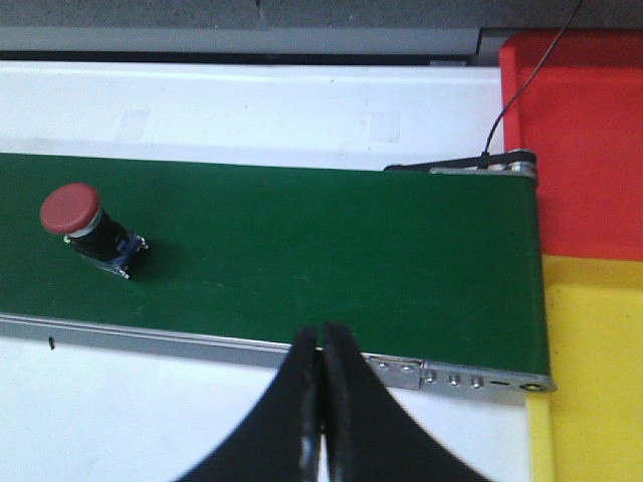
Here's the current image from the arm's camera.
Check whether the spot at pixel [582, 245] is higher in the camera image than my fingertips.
yes
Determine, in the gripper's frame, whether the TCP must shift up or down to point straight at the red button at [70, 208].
down
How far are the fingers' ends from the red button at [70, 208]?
253 millimeters
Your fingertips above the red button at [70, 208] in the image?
no
